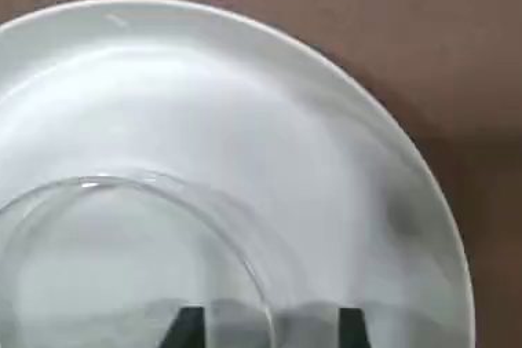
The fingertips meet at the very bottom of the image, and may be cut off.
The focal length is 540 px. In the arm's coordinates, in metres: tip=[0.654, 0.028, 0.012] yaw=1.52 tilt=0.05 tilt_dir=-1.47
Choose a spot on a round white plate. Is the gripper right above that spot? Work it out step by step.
Round white plate: at (186, 91)
Going straight down, the gripper lands at: (276, 321)
Gap right in the image ≈ -0.026 m
Gap up in the image ≈ 0.071 m
Image right, in the arm's axes = (cos(yaw), sin(yaw)) = (cos(1.52), sin(1.52)) = (0.051, 0.999)
Image up, in the arm's axes = (-sin(yaw), cos(yaw)) = (-0.999, 0.051)
Move = gap right * image right + gap up * image up = -0.026 * (0.051, 0.999) + 0.071 * (-0.999, 0.051) = (-0.072, -0.022) m
New position = tip + move = (0.654, 0.028) + (-0.072, -0.022) = (0.582, 0.006) m
Distance to move = sqrt((-0.072)^2 + (-0.022)^2) = 0.075 m
Lined up (within 0.02 m)? 0.075 >= 0.02, so no
